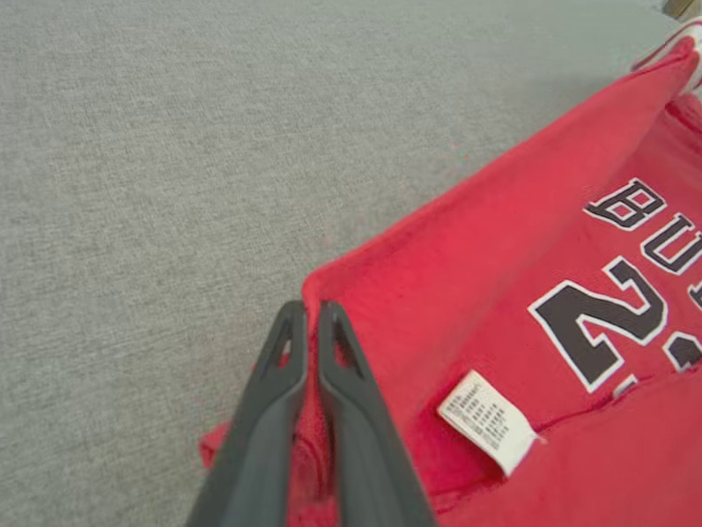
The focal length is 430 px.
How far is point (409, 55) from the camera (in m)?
0.27
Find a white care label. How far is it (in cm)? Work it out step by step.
Location: (480, 413)
Edge pixels: (454, 390), (525, 453)
Apparent size = √((525 − 454)² + (453 − 390)²) = 95 px
Physical size ≈ 3.3 cm
Distance from the camera = focal length × physical size / apparent size = 430 × 3.3 / 95 = 14.9 cm
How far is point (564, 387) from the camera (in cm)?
17.3
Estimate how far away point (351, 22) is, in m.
0.28
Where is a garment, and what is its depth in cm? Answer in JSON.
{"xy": [609, 277], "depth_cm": 21.0}
